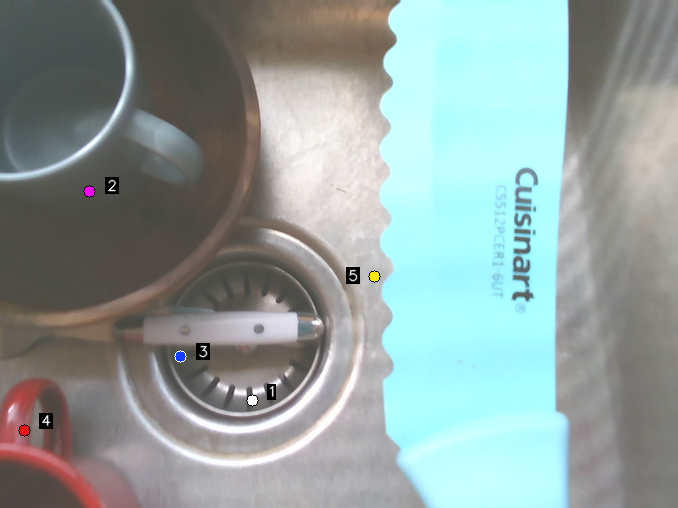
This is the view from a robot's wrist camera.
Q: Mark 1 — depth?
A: 31.6 cm
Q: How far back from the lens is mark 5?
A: 32.4 cm
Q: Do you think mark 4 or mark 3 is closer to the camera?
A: Mark 4
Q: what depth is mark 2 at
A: 27.8 cm
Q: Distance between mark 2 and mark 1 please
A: 12.5 cm
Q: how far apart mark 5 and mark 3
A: 10.4 cm
